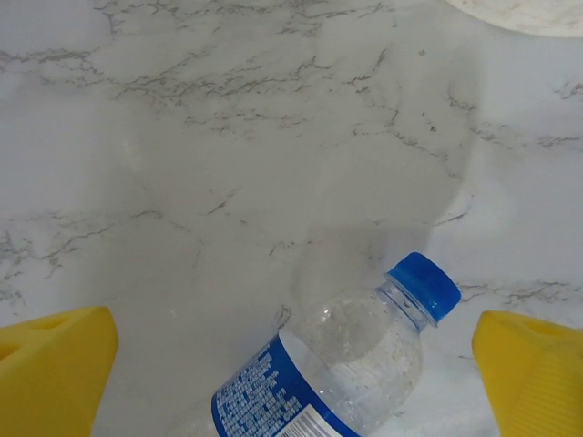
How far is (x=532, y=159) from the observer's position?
0.615 feet

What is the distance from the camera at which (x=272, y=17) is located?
20.9 cm

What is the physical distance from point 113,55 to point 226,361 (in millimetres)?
195

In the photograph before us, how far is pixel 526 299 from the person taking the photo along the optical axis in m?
0.182

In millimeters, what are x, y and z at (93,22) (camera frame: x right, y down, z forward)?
(-123, -122, 220)

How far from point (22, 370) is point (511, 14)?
242 mm

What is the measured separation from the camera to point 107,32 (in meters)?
0.219

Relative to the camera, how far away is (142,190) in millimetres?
208

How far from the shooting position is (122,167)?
0.210 m

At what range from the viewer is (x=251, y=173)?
0.663 ft

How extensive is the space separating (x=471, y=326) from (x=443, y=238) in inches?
1.85

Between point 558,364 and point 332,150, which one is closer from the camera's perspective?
point 558,364

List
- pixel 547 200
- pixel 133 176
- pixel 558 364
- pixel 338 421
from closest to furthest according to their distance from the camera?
pixel 558 364 → pixel 338 421 → pixel 547 200 → pixel 133 176

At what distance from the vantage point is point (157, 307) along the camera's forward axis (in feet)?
0.659

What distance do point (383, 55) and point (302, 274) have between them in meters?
0.131

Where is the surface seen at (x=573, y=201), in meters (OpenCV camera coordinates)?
(0.147, -0.008, 0.183)

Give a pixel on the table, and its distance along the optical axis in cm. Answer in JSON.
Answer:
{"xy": [228, 182], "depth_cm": 20.3}

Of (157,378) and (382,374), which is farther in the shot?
(157,378)
